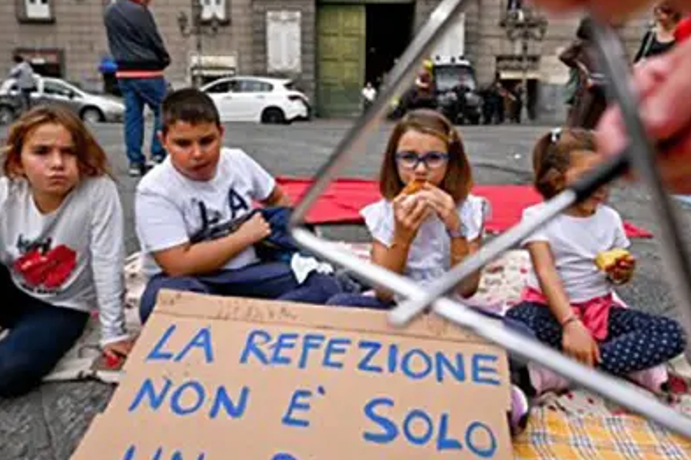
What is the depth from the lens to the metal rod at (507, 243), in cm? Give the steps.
Opposite edges: (391, 321), (628, 156)
Physical span across the line of sight: about 17.0 cm
Span in the image = sqrt((628 - 391)^2 + (321 - 156)^2) = 289 px
Focal length: about 630 px
Depth = focal length * physical span / span in the image = 630 * 17.0 / 289 = 37.1 cm
